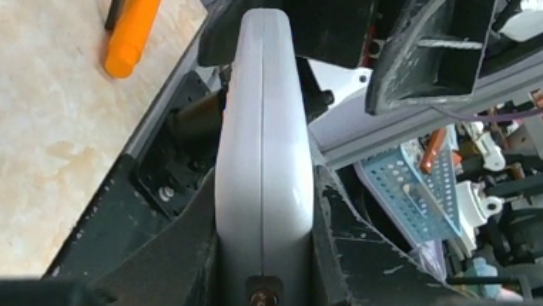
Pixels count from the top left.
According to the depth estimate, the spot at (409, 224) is 1032 millimetres from the camera.
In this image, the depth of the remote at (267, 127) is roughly 111 millimetres.
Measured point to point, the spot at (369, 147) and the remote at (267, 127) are 828 millimetres apart.
